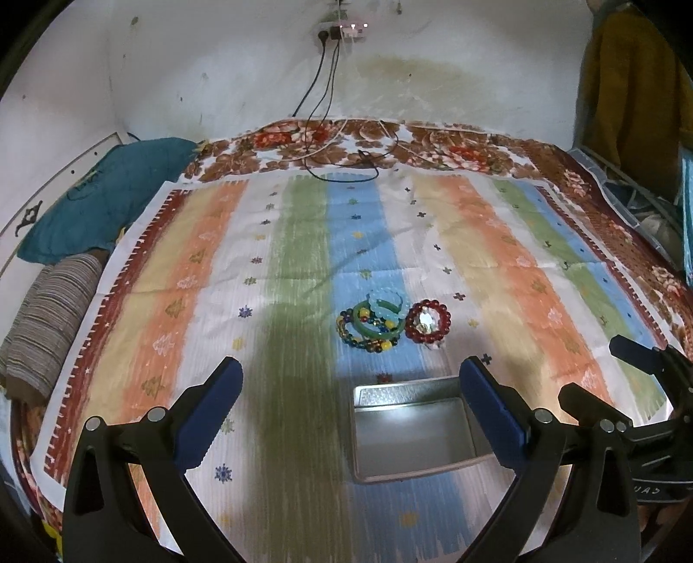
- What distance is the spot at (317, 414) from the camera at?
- Roughly 271 mm.
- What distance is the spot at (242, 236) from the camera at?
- Roughly 490 mm.
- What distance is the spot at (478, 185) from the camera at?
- Roughly 671 mm.
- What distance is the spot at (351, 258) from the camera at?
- Roughly 451 mm.
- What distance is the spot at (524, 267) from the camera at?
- Roughly 443 mm.
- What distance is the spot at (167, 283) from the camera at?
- Roughly 403 mm.
